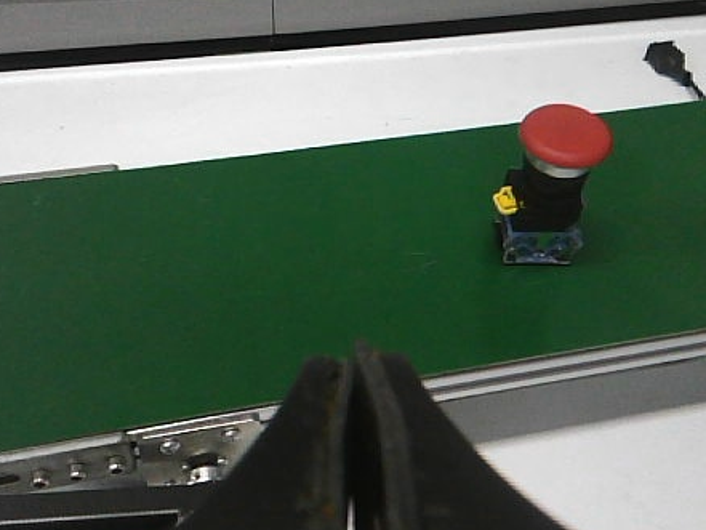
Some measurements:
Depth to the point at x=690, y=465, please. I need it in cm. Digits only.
39.7
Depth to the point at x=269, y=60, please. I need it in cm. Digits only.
58.2
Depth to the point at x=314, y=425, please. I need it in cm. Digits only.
9.0
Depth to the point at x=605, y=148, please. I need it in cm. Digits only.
32.7
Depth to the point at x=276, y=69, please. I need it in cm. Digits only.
57.5
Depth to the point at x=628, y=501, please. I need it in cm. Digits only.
38.4
